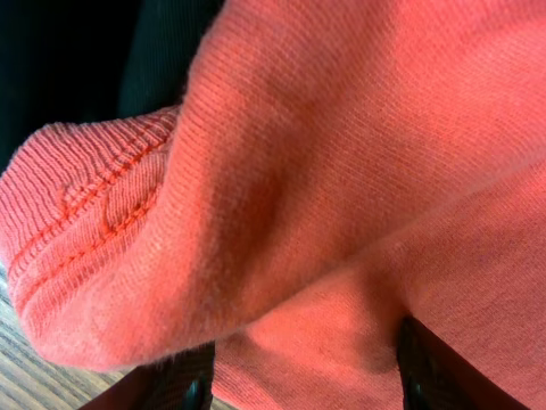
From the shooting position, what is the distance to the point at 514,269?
0.09 meters

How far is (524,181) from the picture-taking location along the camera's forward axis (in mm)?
80

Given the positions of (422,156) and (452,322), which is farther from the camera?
(452,322)

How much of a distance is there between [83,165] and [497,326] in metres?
0.10

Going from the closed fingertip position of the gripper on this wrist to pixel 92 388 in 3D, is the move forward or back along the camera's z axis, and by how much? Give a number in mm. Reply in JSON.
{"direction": "forward", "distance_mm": 23}

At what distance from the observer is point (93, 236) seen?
7.4cm

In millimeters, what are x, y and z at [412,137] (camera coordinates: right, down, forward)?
(26, -13, 68)

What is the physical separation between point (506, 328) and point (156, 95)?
10.0cm

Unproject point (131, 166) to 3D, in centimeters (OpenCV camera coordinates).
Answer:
(-2.8, -0.8, 7.6)

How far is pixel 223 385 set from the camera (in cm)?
10.4

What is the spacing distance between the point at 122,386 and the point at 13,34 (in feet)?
0.24

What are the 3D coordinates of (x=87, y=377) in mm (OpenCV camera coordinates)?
(-56, 52, 117)

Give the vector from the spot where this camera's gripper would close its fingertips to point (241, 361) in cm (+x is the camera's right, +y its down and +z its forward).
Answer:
(-1.7, 0.9, 0.7)

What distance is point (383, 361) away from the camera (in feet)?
0.31

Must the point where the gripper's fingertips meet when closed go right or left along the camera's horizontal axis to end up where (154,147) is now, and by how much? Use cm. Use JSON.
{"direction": "left", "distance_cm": 3.2}

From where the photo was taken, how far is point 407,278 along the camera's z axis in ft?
0.29

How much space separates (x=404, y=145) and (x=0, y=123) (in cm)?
8.6

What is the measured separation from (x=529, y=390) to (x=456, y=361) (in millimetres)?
49

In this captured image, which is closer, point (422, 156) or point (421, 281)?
point (422, 156)

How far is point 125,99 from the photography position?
8.0 cm

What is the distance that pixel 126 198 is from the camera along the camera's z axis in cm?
7.5

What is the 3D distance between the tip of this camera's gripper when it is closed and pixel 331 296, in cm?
1.3

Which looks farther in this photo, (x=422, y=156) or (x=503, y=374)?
(x=503, y=374)

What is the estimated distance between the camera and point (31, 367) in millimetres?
119
